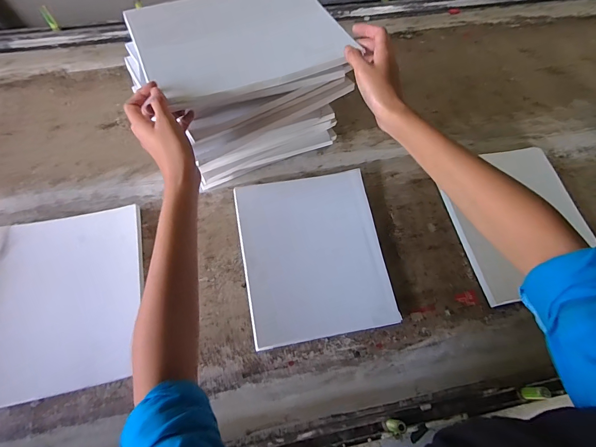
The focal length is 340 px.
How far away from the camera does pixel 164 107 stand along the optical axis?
36.6 cm

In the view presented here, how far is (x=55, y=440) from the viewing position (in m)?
0.482

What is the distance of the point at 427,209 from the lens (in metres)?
0.620

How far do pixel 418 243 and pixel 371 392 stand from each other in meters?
0.252

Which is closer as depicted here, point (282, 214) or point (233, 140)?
point (233, 140)

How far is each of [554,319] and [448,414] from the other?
24.2 cm

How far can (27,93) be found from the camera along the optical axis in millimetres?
703

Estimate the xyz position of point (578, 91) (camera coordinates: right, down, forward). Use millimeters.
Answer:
(610, -286, 739)

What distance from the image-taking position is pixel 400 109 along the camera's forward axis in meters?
0.373

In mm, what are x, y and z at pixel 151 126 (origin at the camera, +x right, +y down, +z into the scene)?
(-158, -104, 365)

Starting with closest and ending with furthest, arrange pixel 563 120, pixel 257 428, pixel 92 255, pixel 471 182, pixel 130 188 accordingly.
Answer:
pixel 471 182 < pixel 257 428 < pixel 92 255 < pixel 130 188 < pixel 563 120

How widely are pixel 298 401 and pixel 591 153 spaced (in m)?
0.739

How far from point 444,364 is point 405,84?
585 millimetres

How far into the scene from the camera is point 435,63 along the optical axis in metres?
0.783

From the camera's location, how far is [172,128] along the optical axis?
1.185 feet

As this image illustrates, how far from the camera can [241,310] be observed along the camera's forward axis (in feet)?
1.744

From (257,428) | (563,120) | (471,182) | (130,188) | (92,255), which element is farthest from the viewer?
(563,120)

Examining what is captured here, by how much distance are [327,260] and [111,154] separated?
1.482 ft

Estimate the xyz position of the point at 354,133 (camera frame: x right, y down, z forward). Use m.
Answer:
(0.115, -0.182, 0.684)

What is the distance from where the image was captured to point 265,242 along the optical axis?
56.6 cm

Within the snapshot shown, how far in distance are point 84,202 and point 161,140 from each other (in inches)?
13.32

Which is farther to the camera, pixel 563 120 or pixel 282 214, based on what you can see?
pixel 563 120

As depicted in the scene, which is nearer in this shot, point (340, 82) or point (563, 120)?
point (340, 82)
